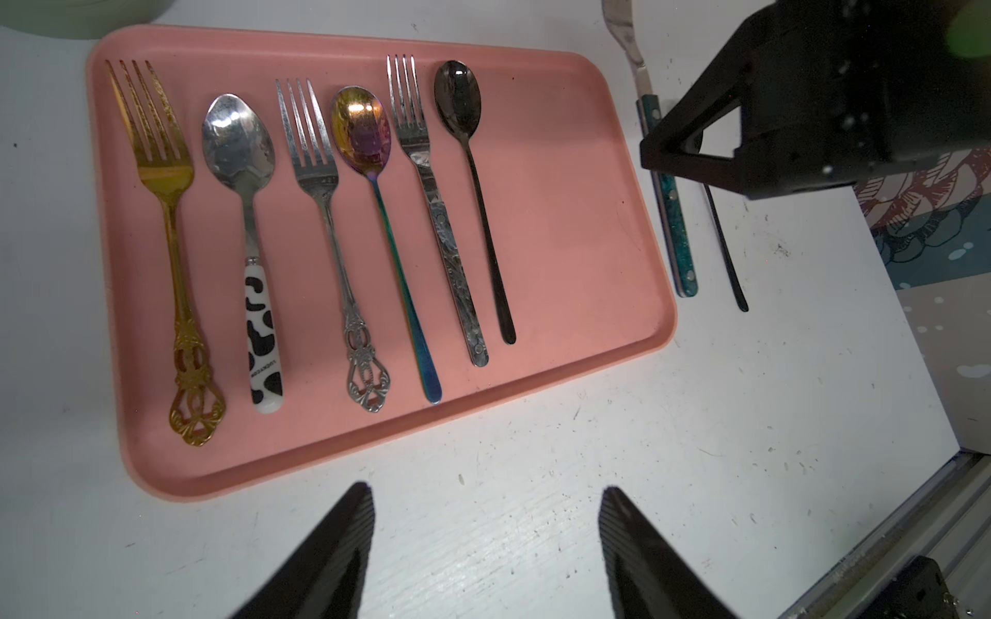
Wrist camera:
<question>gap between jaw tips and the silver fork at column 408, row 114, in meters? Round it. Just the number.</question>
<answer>0.27</answer>
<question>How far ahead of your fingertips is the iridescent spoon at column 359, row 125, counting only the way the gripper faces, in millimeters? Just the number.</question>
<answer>205</answer>
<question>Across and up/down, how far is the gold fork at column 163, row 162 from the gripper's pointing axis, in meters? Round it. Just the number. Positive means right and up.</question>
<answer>(-0.20, 0.06)</answer>
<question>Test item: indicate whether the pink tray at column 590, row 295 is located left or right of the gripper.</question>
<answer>right</answer>
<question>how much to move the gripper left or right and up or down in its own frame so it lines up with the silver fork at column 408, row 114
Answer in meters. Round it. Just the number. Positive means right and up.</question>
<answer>(-0.06, 0.09)</answer>
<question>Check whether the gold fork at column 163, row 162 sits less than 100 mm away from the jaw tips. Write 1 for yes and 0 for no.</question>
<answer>0</answer>
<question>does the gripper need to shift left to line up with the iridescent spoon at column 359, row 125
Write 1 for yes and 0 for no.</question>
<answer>1</answer>
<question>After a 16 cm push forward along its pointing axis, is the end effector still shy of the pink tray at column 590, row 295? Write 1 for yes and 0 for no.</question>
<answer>1</answer>
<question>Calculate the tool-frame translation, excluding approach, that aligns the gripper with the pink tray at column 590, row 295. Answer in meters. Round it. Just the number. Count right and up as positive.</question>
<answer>(0.09, -0.04)</answer>
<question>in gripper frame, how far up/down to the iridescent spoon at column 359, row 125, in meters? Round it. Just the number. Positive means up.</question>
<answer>0.08</answer>
